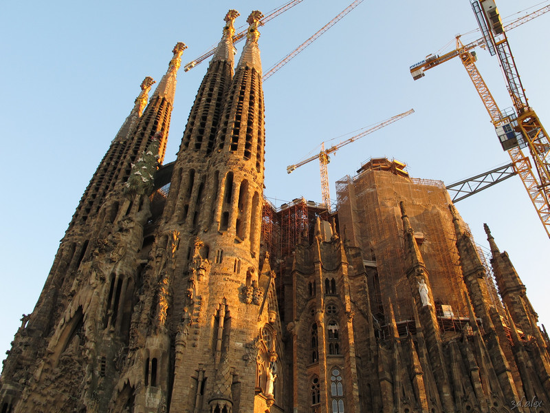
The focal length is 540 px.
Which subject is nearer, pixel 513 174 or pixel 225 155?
pixel 225 155

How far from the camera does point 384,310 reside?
36.0 m

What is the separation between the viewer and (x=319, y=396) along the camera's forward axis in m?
30.4

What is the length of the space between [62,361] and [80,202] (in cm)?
2030

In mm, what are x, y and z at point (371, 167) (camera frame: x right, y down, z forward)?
(9574, -3850, 53469)

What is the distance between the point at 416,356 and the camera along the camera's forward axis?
29297 mm

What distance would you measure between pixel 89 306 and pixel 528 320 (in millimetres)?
27109

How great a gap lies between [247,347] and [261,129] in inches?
792

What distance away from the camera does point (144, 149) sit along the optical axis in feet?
164

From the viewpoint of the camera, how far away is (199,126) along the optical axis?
44281 millimetres

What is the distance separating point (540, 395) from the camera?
2883 cm

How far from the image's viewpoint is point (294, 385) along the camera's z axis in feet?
101

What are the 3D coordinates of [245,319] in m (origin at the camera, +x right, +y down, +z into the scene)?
(-1.59, 6.02, 28.70)

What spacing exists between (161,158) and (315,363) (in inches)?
1118

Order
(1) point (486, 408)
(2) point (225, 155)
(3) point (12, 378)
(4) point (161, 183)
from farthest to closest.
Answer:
(4) point (161, 183) > (2) point (225, 155) > (3) point (12, 378) > (1) point (486, 408)

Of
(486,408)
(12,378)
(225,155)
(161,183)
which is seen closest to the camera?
(486,408)

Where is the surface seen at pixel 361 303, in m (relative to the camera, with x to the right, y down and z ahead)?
(5.62, 6.24, 34.84)

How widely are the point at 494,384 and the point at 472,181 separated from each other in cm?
3150

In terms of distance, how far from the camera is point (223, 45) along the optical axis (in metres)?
56.2

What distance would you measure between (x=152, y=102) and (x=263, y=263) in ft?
94.3

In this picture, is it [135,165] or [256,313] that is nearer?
[256,313]

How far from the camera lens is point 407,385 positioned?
28.9m

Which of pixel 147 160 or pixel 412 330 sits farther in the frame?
pixel 147 160
